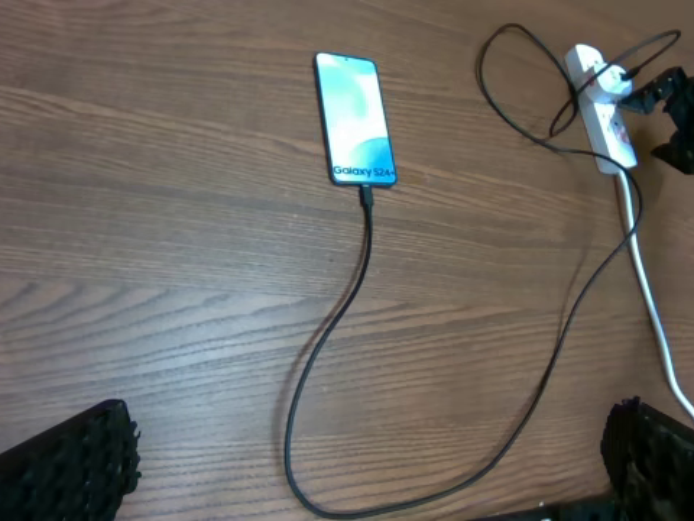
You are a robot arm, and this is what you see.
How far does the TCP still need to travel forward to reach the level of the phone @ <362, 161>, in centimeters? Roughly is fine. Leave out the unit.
42
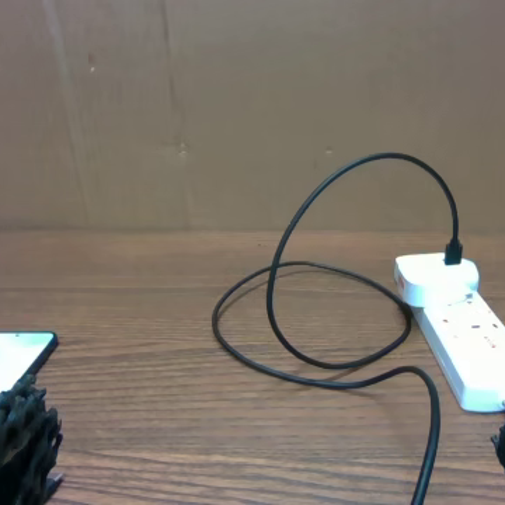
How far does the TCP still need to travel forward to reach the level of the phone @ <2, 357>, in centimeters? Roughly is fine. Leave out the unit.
24
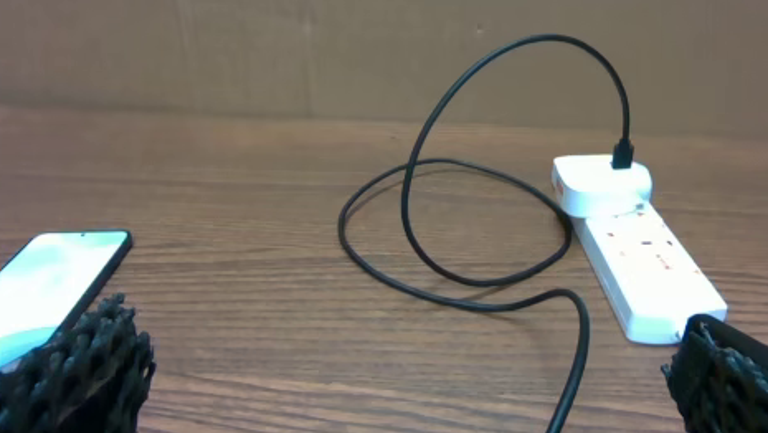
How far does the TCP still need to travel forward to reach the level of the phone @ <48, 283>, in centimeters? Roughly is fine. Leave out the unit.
22
